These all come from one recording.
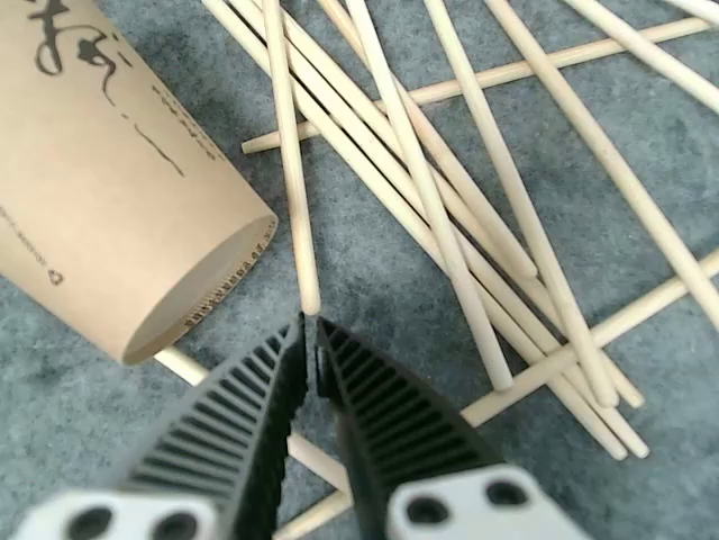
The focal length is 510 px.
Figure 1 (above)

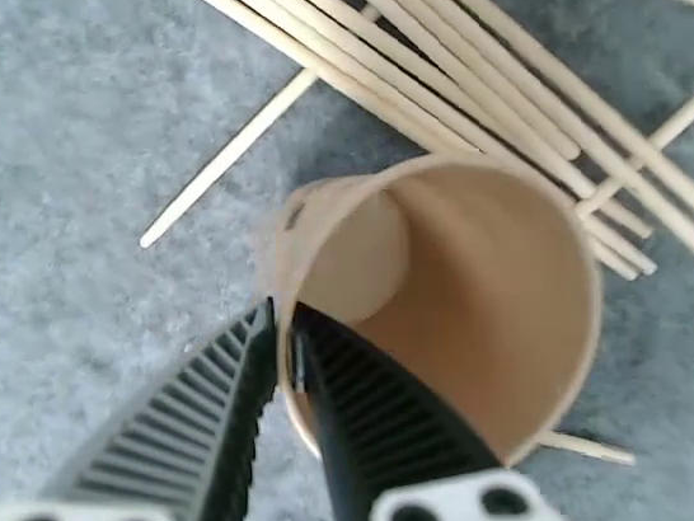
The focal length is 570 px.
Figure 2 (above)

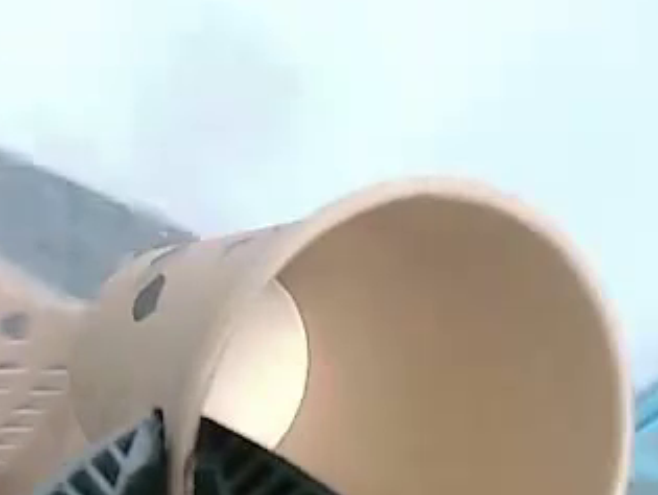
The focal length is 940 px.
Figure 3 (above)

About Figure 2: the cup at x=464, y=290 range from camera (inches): 7.4
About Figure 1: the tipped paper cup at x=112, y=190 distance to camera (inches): 4.0
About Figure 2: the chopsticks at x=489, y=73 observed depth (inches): 7.4
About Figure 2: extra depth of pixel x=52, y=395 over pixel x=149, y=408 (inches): 5.6
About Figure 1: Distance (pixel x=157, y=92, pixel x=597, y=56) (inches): 5.1
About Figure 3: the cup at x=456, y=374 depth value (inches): 7.6
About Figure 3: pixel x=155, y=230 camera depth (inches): 22.1
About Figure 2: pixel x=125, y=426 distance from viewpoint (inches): 3.6
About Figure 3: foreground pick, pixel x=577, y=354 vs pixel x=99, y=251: pixel x=577, y=354
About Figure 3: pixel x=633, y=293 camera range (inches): 24.7
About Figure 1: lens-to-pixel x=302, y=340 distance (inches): 4.9
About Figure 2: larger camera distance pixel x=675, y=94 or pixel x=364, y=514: pixel x=675, y=94
